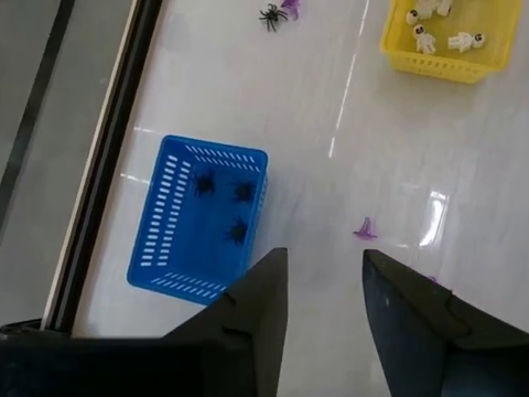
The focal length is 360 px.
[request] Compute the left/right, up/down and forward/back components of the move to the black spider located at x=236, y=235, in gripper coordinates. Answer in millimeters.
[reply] In gripper coordinates, the offset from the fingertips to the black spider located at x=236, y=235 is 74 mm left, 111 mm down and 256 mm forward.
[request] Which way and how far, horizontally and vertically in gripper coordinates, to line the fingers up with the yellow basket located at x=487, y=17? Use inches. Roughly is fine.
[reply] To line the gripper up with the yellow basket located at x=487, y=17 in its own frame, it should move 8 in right and 4 in up.
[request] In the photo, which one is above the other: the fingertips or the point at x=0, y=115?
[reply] The point at x=0, y=115 appears above the fingertips in the photo.
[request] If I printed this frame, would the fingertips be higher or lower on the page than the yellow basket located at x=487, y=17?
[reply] In the frame, the fingertips appear lower than the yellow basket located at x=487, y=17.
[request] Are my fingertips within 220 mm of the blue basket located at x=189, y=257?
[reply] no
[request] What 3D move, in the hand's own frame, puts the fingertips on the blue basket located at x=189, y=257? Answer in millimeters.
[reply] In the end effector's frame, the offset from the fingertips to the blue basket located at x=189, y=257 is 127 mm left, 137 mm down and 253 mm forward.
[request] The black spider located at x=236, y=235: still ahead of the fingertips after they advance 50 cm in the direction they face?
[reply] no
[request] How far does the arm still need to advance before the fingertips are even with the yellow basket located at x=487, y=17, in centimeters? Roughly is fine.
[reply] The gripper's remaining advance to be level with the yellow basket located at x=487, y=17 is 32 cm.
